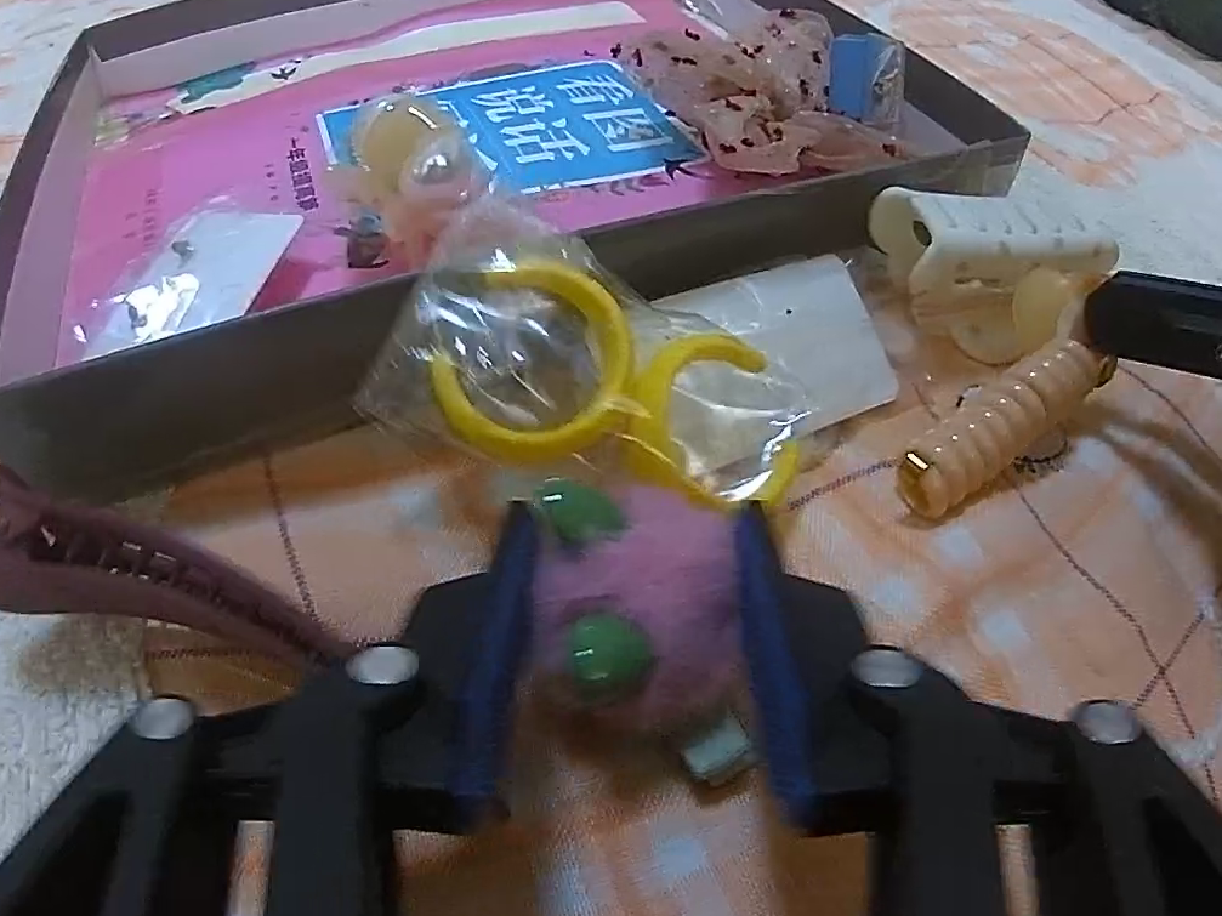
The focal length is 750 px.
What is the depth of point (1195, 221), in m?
0.254
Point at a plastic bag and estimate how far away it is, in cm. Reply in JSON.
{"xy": [521, 354], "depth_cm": 13.2}
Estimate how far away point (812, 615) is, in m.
0.086
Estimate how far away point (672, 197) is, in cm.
22.7
